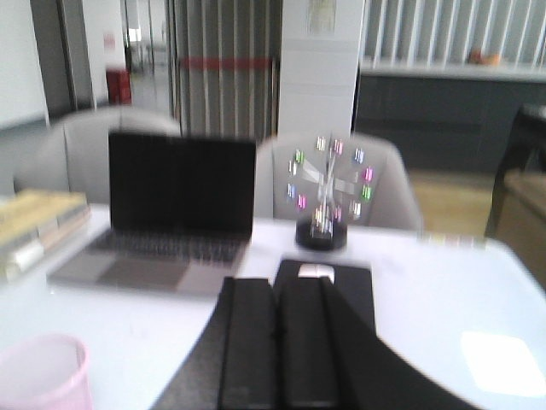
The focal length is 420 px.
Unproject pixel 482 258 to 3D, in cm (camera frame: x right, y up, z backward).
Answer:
(40.6, -12.1, -81.0)

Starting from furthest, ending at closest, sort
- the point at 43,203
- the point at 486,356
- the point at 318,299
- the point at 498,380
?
the point at 43,203 → the point at 486,356 → the point at 498,380 → the point at 318,299

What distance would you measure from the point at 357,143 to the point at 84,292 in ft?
2.318

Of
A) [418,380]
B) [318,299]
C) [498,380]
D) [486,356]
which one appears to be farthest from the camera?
[486,356]

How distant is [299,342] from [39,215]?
31.86 inches

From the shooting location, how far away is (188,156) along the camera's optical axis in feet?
2.700

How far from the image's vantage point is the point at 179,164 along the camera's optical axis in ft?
2.719

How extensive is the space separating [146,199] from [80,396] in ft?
1.619

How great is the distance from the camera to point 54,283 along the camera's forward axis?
69.3cm

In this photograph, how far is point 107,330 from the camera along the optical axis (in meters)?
0.592

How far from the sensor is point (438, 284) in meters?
0.724

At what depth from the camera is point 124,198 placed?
86.2 cm

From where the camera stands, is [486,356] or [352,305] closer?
[486,356]

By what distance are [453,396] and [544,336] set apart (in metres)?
0.676

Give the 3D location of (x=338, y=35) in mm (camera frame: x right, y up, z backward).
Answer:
(495, 1161, -3076)

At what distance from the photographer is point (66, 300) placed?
654 millimetres

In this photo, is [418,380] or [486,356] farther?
[486,356]

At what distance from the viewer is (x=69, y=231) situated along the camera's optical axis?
830 millimetres

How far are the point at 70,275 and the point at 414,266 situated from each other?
599 mm

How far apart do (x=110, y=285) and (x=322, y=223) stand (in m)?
0.395

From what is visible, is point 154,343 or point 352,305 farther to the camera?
point 352,305

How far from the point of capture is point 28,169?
1166mm

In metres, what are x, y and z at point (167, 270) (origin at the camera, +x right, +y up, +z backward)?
(-0.176, -0.128, -0.720)
